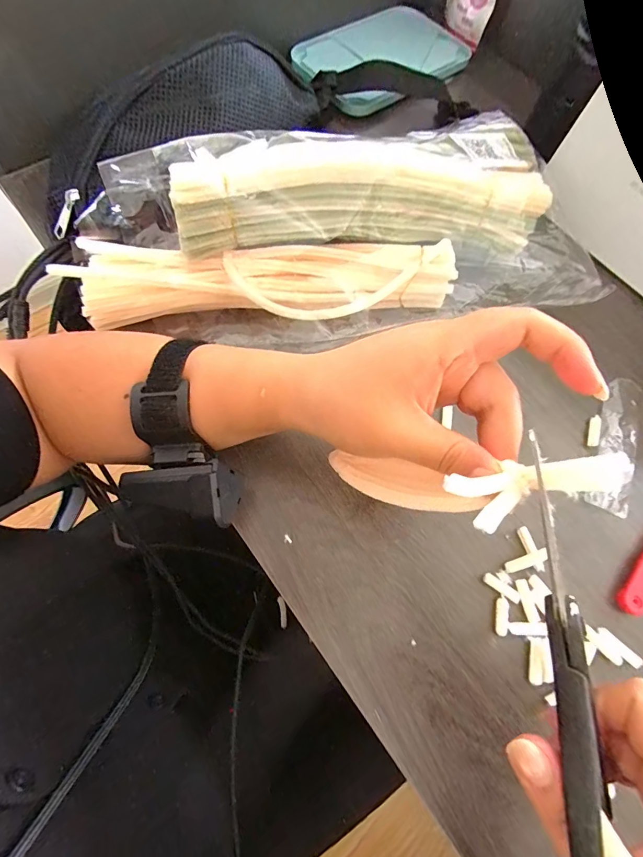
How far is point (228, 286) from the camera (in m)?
0.29
